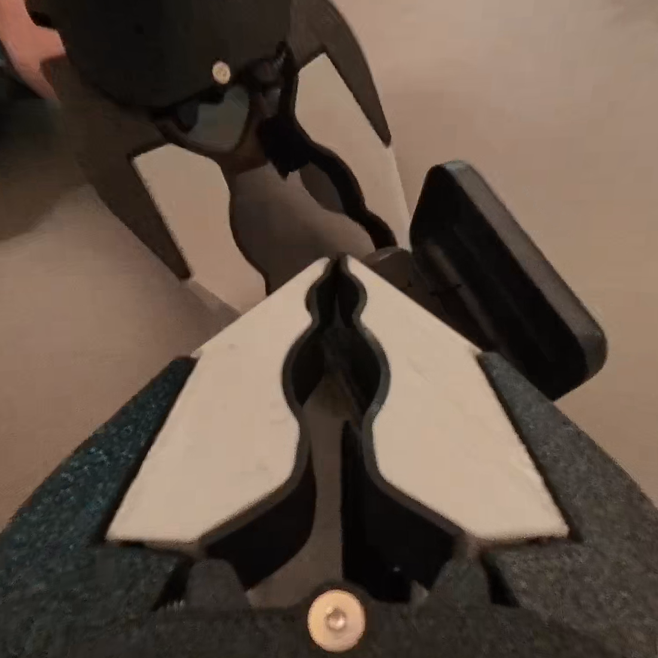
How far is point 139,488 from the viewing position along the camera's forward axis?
7.2 centimetres

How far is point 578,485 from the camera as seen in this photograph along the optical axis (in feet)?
0.230

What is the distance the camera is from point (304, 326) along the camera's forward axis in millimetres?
103

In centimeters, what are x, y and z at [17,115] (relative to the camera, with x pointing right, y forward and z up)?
(-18.1, 28.2, 12.5)

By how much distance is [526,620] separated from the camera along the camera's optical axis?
52 mm

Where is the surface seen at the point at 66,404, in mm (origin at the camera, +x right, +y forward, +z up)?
(-115, 216, -32)

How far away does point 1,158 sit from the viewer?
10.66 inches

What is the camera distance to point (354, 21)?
292 millimetres

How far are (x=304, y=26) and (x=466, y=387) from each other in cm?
14.0

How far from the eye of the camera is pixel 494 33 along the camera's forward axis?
0.918ft

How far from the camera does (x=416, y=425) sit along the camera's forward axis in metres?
0.080

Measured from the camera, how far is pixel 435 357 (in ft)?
0.309

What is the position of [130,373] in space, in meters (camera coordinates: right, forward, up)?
(-0.088, 0.219, -0.019)
